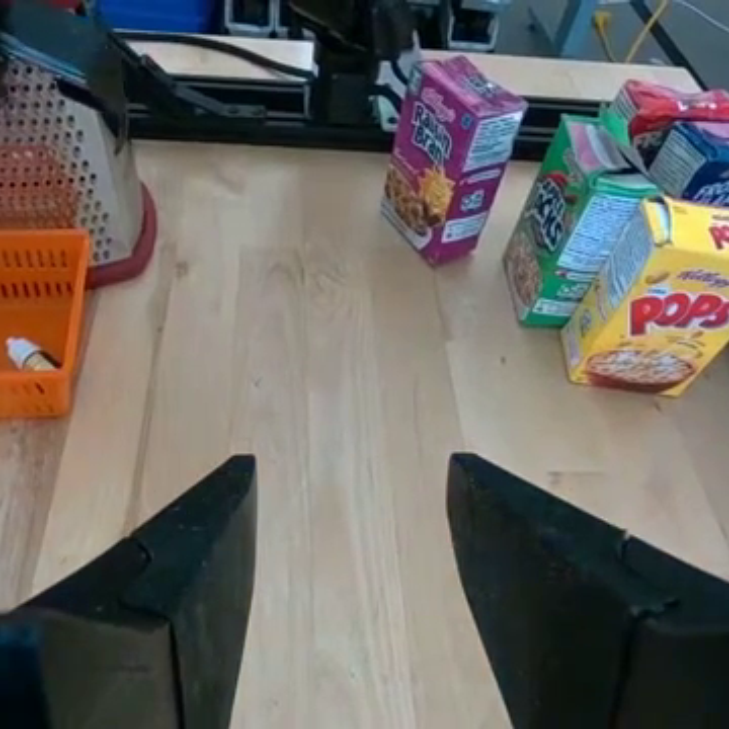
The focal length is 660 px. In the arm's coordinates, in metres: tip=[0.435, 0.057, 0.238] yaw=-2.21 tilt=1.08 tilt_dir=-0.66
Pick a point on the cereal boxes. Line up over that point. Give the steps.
Cereal boxes: at (651, 264)
Spot straight below the gripper: below the image
Error right in the image ≈ 0.183 m
Error up in the image ≈ 0.207 m
Image right, in the arm's axes = (cos(yaw), sin(yaw)) = (cos(-2.21), sin(-2.21)) = (-0.597, -0.803)
Image up, in the arm's axes = (-sin(yaw), cos(yaw)) = (0.803, -0.597)
Move = error right · image right + error up · image up = 0.183 · (-0.597, -0.803) + 0.207 · (0.803, -0.597) = (0.057, -0.271) m
New position = tip + move = (0.435, 0.057) + (0.057, -0.271) = (0.492, -0.214) m
Length of the move = √(0.057² + (-0.271)²) = 0.277 m
Lined up before moving (within 0.02 m)? 0.277 ≥ 0.02, so no
